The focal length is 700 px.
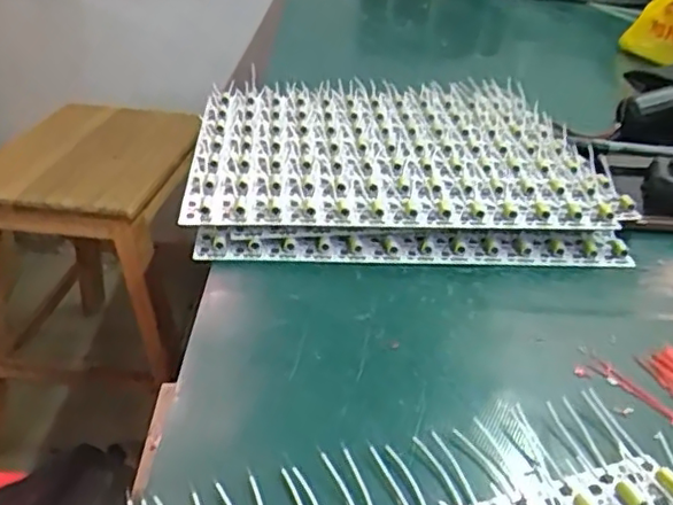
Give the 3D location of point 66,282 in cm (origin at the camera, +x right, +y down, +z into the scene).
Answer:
(-57.1, 6.4, 148.4)

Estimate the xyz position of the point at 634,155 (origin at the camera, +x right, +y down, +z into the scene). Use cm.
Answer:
(24.0, -7.8, 56.5)

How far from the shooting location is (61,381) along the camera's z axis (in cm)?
108.7

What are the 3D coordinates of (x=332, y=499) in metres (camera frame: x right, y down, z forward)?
(-0.002, 0.103, 0.291)

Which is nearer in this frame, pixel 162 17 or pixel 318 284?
pixel 318 284

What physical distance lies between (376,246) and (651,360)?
0.175m

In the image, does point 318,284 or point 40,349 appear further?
point 40,349

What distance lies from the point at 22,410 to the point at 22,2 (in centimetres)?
78.6

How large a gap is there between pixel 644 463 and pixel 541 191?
0.222 m

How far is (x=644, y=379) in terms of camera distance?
0.368 metres

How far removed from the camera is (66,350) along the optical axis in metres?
1.474

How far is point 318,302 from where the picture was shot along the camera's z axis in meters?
0.413

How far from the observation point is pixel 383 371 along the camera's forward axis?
1.191 ft

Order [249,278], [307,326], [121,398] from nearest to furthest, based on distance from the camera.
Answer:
[307,326] < [249,278] < [121,398]

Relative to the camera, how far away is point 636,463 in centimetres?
32.0

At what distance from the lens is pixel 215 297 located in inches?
16.01

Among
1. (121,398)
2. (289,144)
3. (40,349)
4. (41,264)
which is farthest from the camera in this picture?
(41,264)

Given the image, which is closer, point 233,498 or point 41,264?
point 233,498

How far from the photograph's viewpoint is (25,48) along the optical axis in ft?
4.645

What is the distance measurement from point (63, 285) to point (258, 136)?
42.09 inches

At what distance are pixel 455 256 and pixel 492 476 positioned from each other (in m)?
0.179

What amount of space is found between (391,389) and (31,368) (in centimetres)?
89.7

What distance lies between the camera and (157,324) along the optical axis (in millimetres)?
1049
